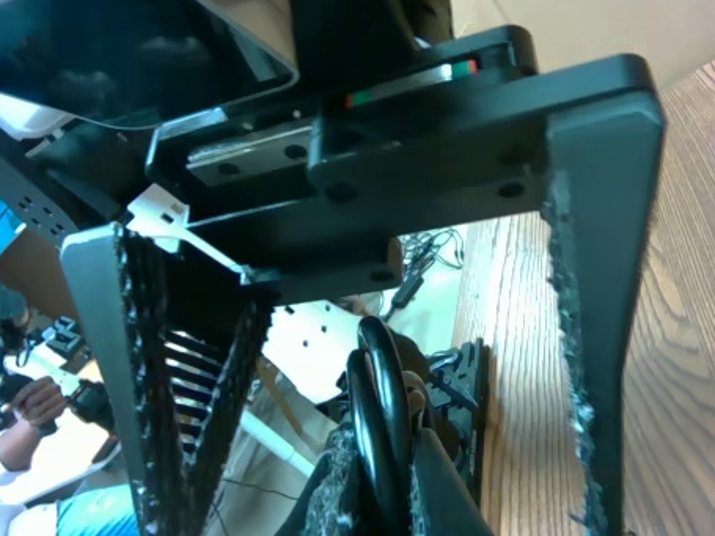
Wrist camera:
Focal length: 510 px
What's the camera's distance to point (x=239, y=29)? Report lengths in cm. Approximately 7.3 centimetres.
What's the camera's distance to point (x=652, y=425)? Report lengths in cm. Approximately 37.3 centimetres.
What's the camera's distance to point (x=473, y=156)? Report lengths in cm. Approximately 10.4 centimetres.
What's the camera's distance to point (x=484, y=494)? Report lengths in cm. Approximately 43.7 centimetres.
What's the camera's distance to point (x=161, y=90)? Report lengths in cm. Approximately 9.0 centimetres.
